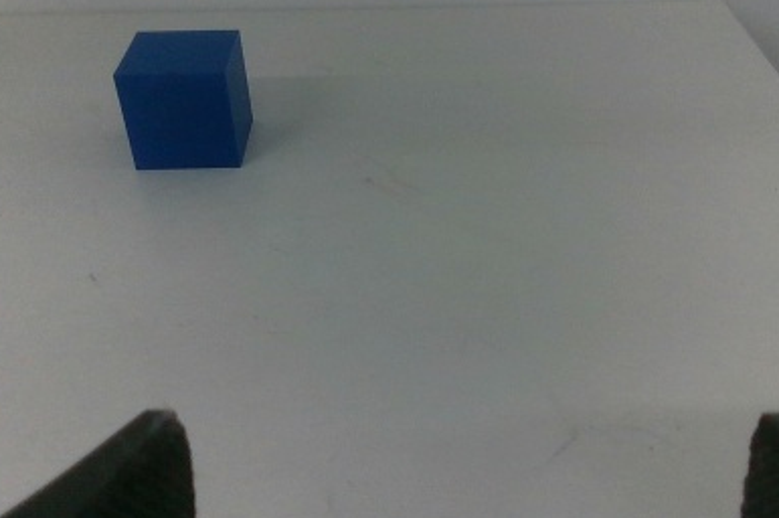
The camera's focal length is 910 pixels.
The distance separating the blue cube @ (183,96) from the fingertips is 0.348 m.
